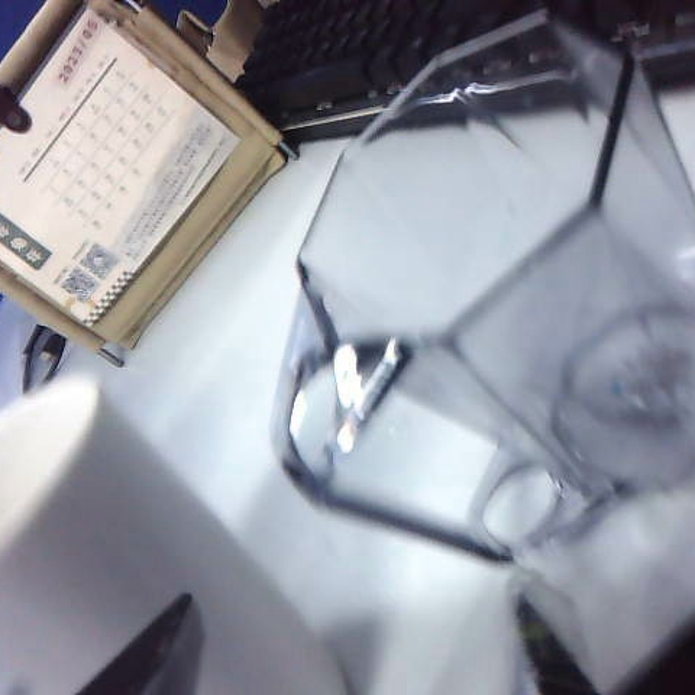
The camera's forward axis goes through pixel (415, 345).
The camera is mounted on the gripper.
Determine where the beige desk calendar lies with respect to the gripper's fingertips, reporting x, y, z in meters with camera axes x forward, y right, z up. -> (0.329, -0.204, 0.124)
